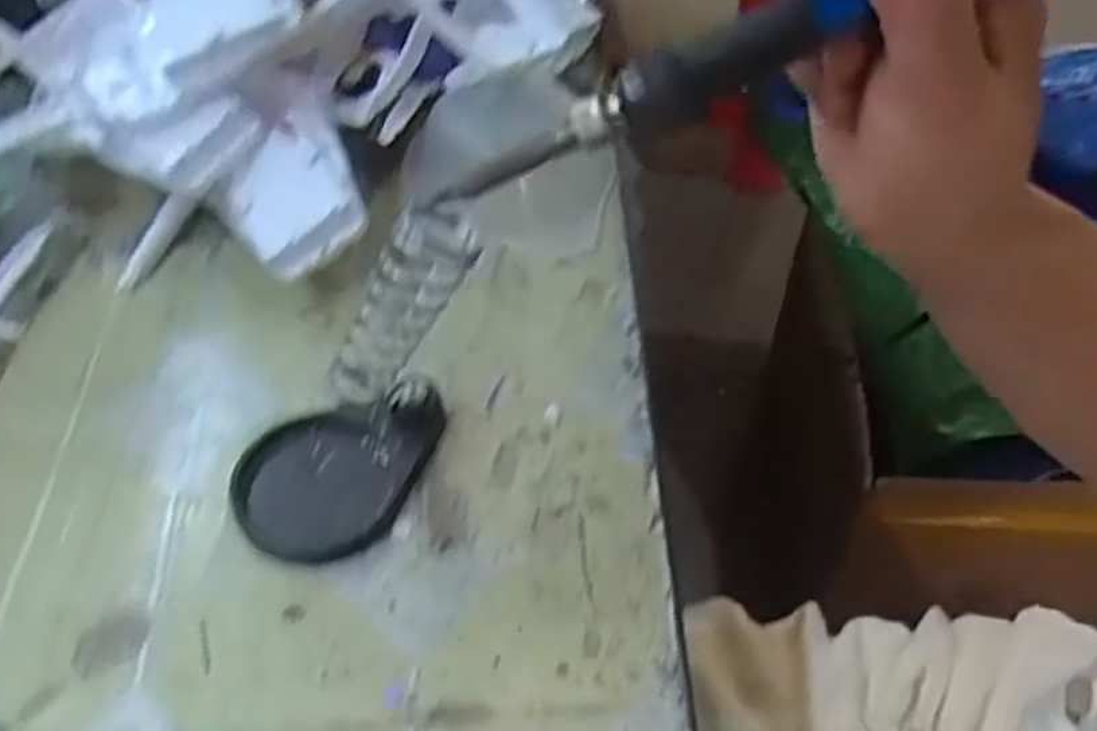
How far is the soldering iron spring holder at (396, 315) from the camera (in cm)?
33.6
